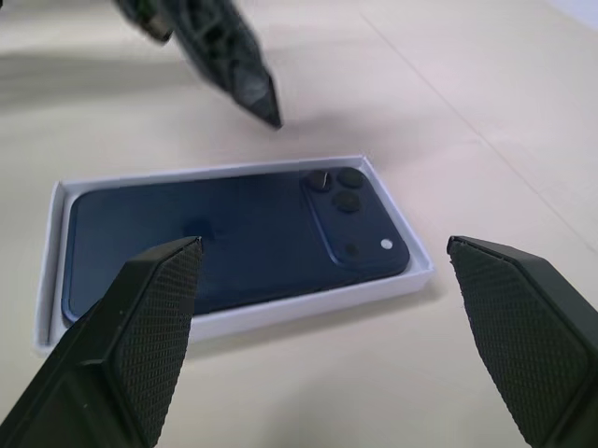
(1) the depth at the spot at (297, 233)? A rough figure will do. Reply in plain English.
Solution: The spot at (297, 233) lies at roughly 8 inches from the camera.
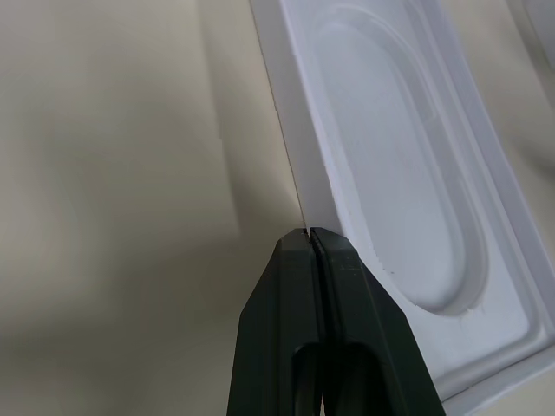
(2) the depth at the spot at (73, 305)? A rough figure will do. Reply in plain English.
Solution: The spot at (73, 305) lies at roughly 3 inches from the camera.
